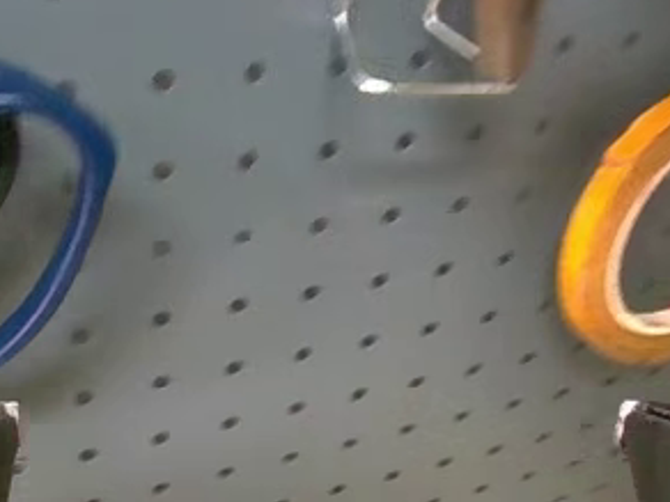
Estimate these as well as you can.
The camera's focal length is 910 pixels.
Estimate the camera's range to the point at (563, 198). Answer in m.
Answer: 0.309 metres.
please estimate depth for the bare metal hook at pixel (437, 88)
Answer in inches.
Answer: 10.3 inches.
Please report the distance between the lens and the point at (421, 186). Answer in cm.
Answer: 28.1 centimetres.
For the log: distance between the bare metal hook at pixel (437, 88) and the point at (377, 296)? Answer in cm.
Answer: 7.2 centimetres.
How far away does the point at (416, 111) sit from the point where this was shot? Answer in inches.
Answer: 10.5 inches.
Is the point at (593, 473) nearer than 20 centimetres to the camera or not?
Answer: No.
